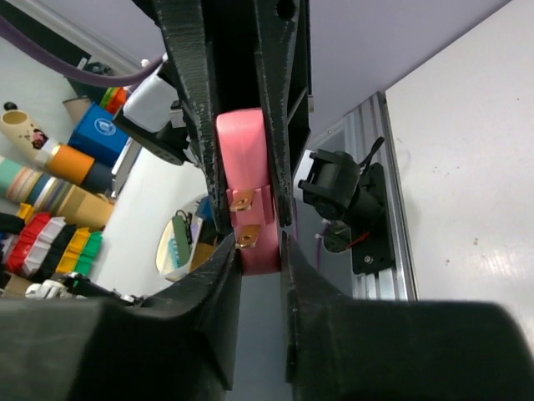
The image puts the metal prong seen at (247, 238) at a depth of 12 cm.
